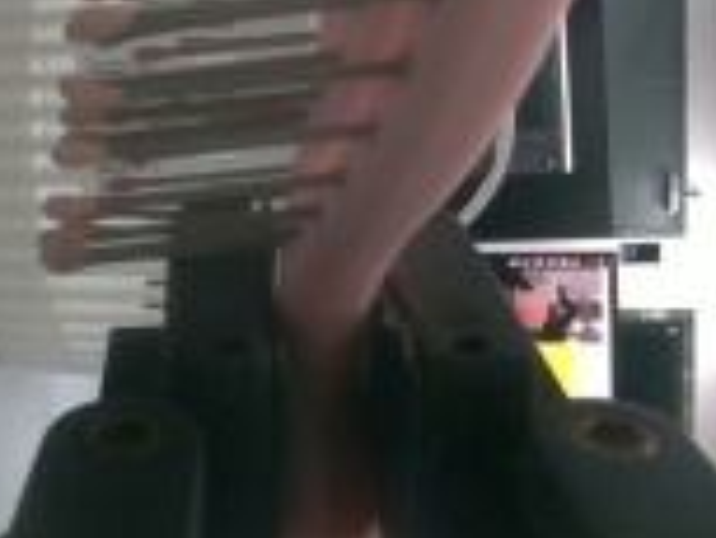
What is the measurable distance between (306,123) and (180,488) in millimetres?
29

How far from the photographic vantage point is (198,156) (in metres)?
0.082

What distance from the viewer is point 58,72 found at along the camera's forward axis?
0.240 metres

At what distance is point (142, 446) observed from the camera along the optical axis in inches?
2.67

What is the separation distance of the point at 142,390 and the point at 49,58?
18.2cm

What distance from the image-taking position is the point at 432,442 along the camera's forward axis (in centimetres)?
7.6

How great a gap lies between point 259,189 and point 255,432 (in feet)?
0.063

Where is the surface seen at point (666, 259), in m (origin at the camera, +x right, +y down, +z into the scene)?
(1.213, -0.046, 4.295)

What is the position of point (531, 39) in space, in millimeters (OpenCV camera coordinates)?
(11, -16, 71)

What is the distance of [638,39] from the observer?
414.6 cm

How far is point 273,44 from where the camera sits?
0.254ft

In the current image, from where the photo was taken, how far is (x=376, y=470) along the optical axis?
86mm

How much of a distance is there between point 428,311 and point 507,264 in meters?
1.766

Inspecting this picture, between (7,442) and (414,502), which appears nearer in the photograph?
(414,502)

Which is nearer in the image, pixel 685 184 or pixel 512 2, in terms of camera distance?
pixel 512 2

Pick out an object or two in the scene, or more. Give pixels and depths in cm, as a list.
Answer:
- thin pink stem (325,470): 8.7 cm

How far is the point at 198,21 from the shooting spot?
79mm
